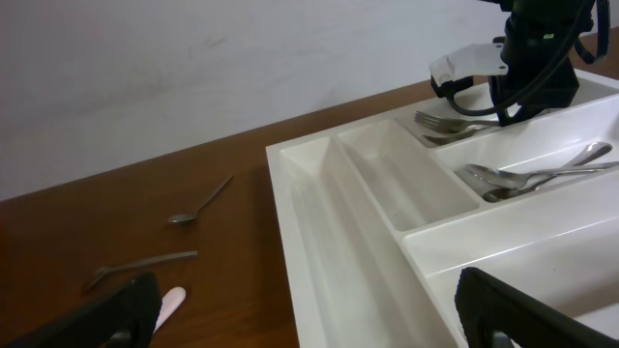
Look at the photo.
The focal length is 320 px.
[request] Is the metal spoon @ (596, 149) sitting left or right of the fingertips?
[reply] right
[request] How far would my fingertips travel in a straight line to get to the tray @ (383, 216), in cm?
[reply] 19.2 centimetres
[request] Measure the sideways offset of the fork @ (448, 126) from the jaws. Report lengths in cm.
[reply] 16.8 centimetres right
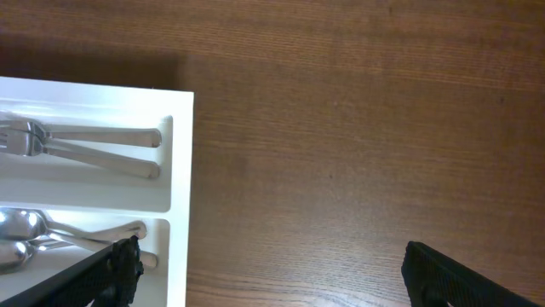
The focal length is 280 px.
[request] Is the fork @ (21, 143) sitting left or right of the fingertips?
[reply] left
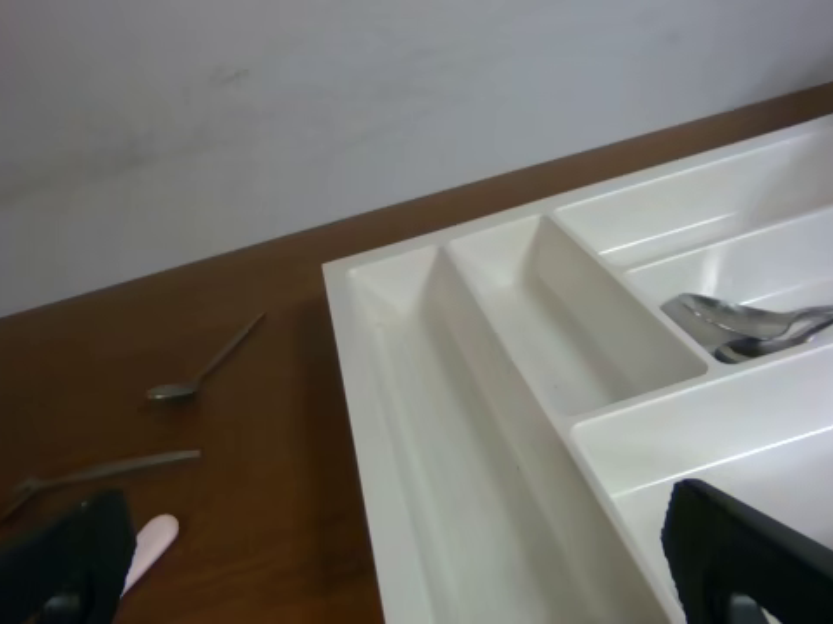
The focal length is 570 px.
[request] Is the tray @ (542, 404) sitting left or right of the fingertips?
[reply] right
